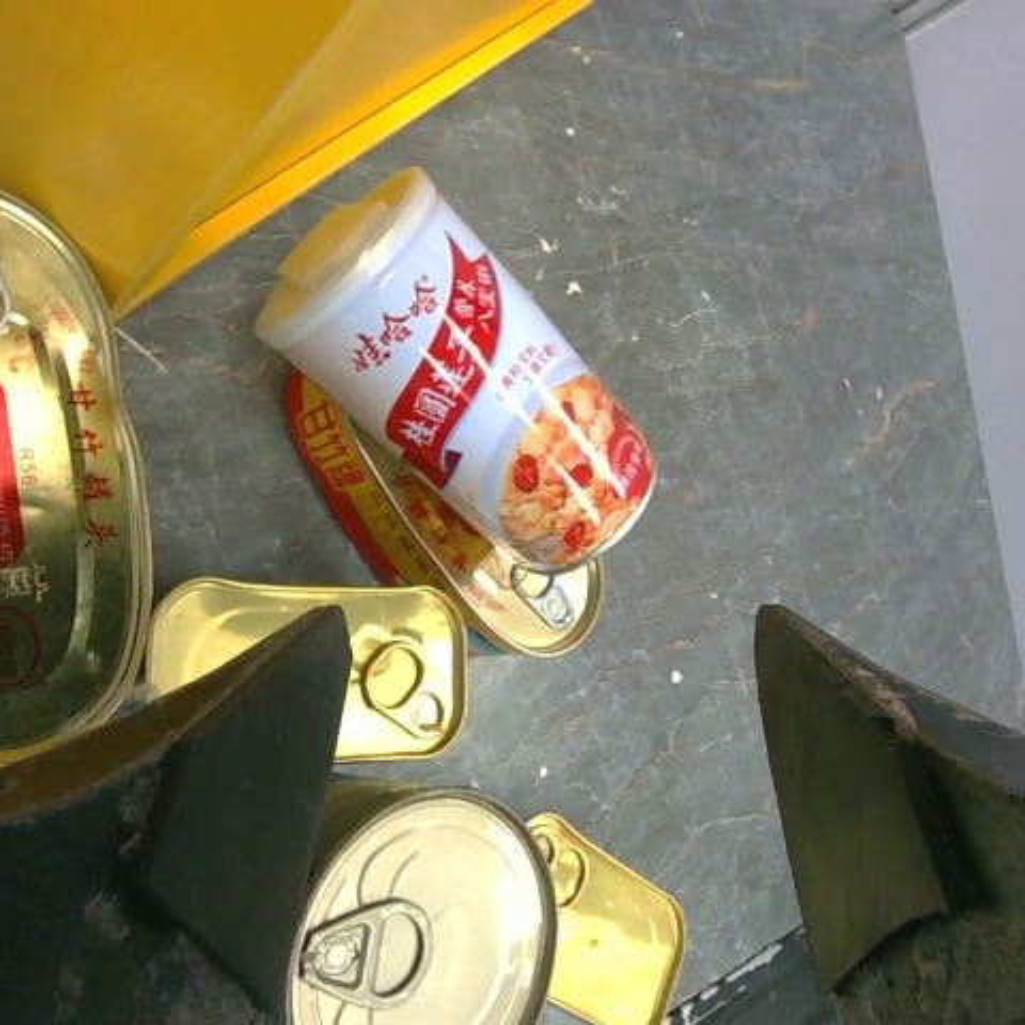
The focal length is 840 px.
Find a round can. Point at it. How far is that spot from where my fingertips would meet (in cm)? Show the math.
Where the fingertips would meet: pixel (546, 619), depth ≈ 14.9 cm
Round can: pixel (391, 308), depth ≈ 21.7 cm
Ahead = object depth - fingertip depth = 21.7 - 14.9 = 6.8 cm
Right of the fingertips ≈ -4.1 cm
Down from the fingertips ≈ -7.2 cm
Straight-line distance = √(ahead² + right² + down²) = √(6.8² + (-4.1)² + (-7.2)²) = 10.7 cm
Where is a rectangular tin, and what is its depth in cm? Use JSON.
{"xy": [406, 532], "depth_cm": 28.5}
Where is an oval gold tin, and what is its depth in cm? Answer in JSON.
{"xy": [7, 575], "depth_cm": 20.6}
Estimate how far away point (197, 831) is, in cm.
8.7
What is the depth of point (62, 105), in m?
0.186
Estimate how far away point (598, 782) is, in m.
0.378
